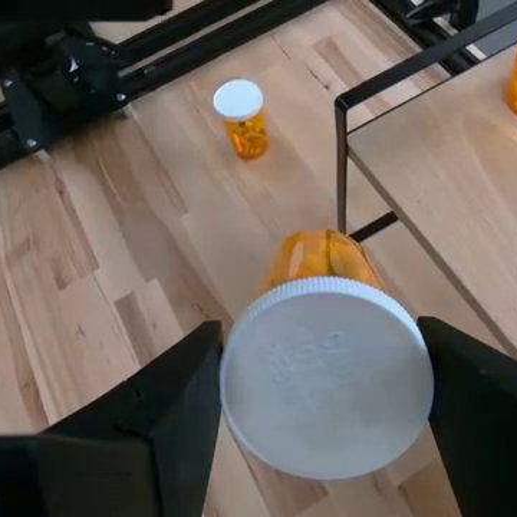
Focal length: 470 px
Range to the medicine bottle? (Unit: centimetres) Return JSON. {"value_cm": 9.3}
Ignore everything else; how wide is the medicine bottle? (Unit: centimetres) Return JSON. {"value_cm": 4.3}
